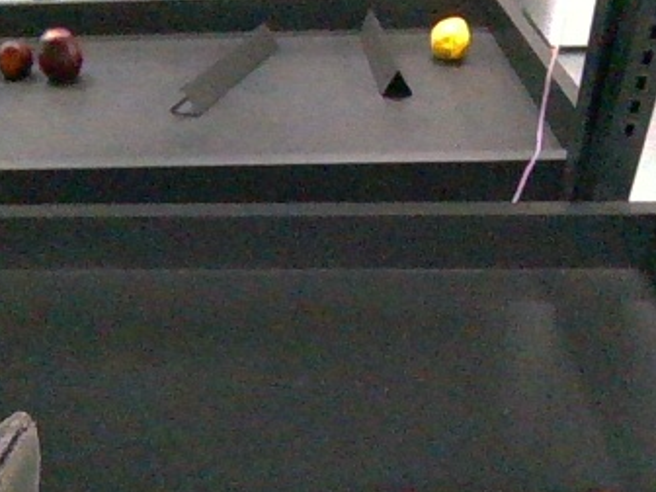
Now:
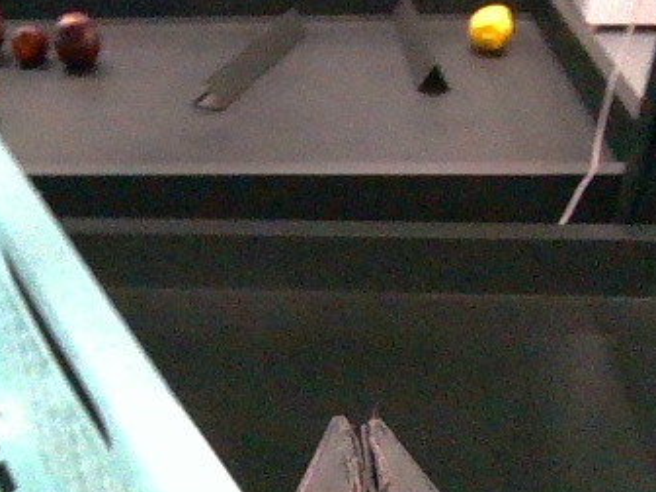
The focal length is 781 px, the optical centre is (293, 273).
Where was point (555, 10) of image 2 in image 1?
[509, 22]
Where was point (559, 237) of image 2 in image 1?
[509, 212]
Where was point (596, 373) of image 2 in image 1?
[543, 334]
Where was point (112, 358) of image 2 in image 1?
moved
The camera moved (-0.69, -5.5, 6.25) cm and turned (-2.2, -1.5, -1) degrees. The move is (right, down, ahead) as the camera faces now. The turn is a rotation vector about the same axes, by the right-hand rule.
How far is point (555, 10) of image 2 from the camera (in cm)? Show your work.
Match in image 1: (509, 22)
Lens distortion: small
Without the rotation = (509, 22) rotated by (2.2, 1.5, 1) degrees = (539, -10)
Disparity in y = -10 − 10 = -20 px
Pixels from centre = -10 − 273 = -283 px
Depth = (focal length × move down − pixels from centre × move ahead) / disparity = (781 × (-5.5) − (-283) × 6.25) / (-20) = (-4295.5 − (-1768.75)) / (-20) = -2526.75 / (-20) = 126.3 cm
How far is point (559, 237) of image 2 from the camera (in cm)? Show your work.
Match in image 1: (509, 212)
Lens distortion: small
Without the rotation = (509, 212) rotated by (2.2, 1.5, 1) degrees = (533, 185)
Disparity in y = 185 − 237 = -52 px
Pixels from centre = 185 − 273 = -88 px
Depth = (focal length × move down − pixels from centre × move ahead) / disparity = (781 × (-5.5) − (-88) × 6.25) / (-52) = (-4295.5 − (-550)) / (-52) = -3745.5 / (-52) = 72.0 cm
